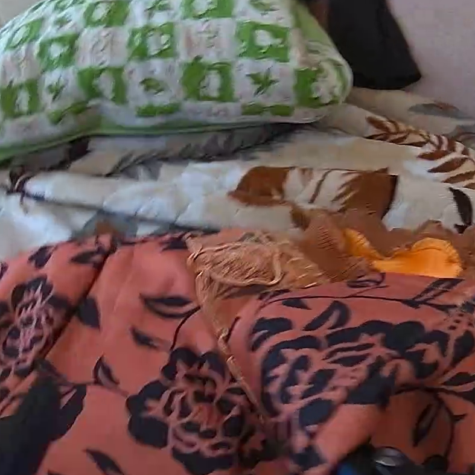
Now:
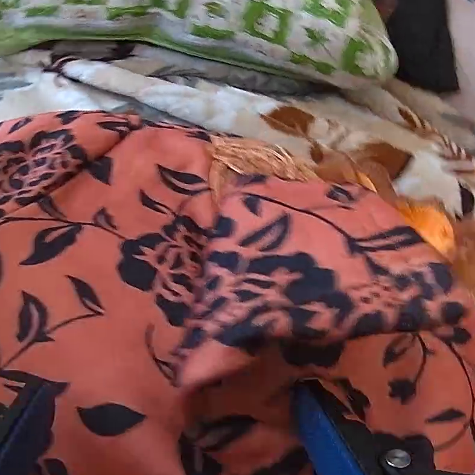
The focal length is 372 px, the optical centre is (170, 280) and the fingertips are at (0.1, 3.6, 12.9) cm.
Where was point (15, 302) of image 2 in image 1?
out of view
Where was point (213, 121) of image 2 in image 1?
[185, 215]
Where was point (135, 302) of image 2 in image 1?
[154, 461]
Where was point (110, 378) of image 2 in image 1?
out of view
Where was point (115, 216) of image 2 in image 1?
[114, 367]
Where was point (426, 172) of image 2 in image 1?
[414, 189]
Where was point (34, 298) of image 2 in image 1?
out of view
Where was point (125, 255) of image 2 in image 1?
[132, 414]
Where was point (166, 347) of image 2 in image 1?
out of view
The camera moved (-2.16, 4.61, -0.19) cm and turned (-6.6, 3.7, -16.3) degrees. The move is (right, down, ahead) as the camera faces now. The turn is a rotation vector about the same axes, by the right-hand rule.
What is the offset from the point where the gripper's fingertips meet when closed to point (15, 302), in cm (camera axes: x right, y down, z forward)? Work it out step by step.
Same point in image 1: out of view, so can't triangulate
Depth by eye: about 15.1 cm
Right of the camera: about -6.7 cm
Down from the camera: about 1.0 cm
From the fingertips = (right, down, depth) - fingertips = (-6.7, 1.0, 15.1) - (0.1, 3.6, 12.9) = (-6.8, -2.6, 2.2) cm
Would the fingertips close on that exact spot? no
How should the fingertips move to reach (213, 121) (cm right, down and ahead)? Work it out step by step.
Same point in image 1: (185, 215)
Lens distortion: too large to triangulate
Depth by eye: about 26.2 cm
Right of the camera: about 3.3 cm
Down from the camera: about -12.1 cm
From the fingertips = (right, down, depth) - fingertips = (3.3, -12.1, 26.2) - (0.1, 3.6, 12.9) = (3.2, -15.7, 13.3) cm
Would the fingertips close on that exact spot? no
